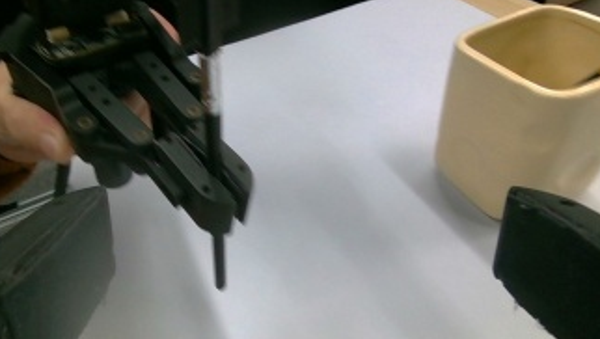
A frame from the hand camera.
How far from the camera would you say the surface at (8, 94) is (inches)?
7.0 in

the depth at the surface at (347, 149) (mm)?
361 mm

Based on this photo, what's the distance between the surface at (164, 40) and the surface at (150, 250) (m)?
0.176 m

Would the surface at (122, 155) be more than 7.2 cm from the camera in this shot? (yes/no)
Yes

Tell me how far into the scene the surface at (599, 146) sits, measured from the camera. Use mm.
250 mm

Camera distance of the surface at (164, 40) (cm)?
18.8 cm

